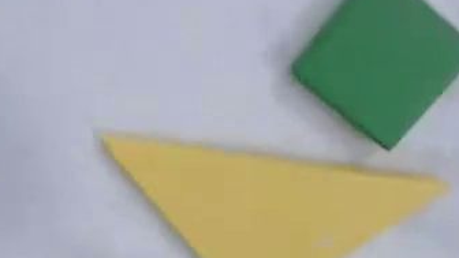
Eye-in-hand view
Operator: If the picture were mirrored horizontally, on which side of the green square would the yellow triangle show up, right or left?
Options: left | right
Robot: right
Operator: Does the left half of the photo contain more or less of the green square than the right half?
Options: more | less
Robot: less
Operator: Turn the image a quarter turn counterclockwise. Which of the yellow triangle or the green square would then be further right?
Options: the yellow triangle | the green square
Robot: the yellow triangle
